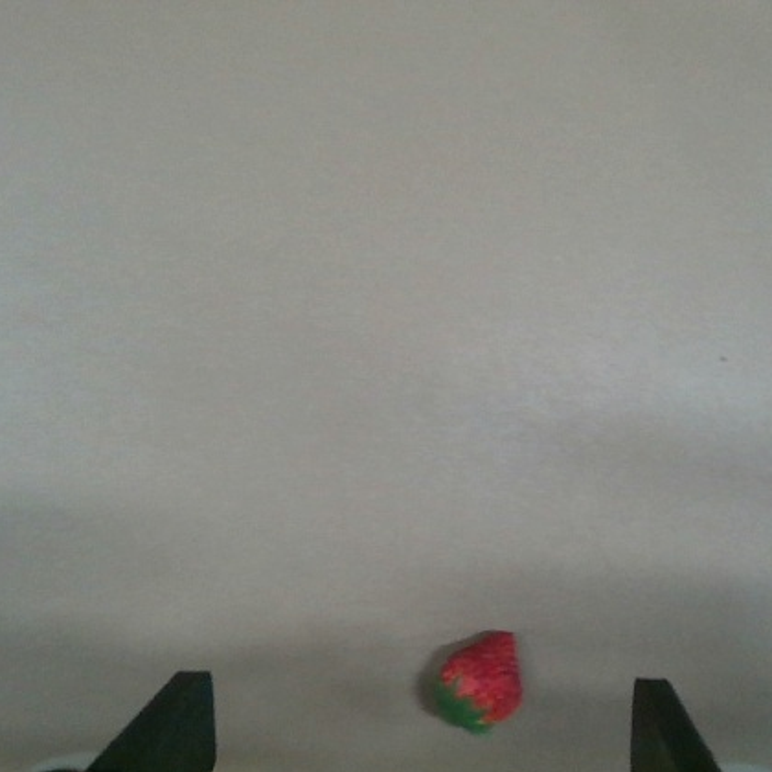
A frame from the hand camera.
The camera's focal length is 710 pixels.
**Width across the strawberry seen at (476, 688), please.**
3.1 cm.

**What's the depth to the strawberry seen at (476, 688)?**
25.0 cm.

